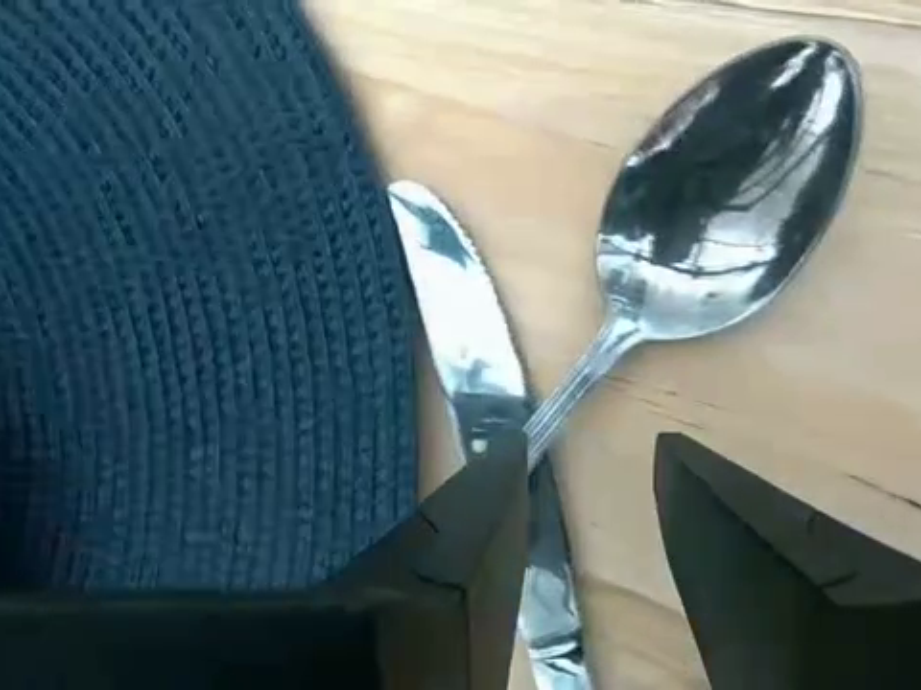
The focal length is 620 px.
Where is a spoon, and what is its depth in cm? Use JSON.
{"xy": [726, 194], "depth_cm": 11.5}
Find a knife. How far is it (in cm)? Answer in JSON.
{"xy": [474, 353], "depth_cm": 13.9}
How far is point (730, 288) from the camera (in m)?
0.12
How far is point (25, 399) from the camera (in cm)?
16.2
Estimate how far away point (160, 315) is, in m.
0.15
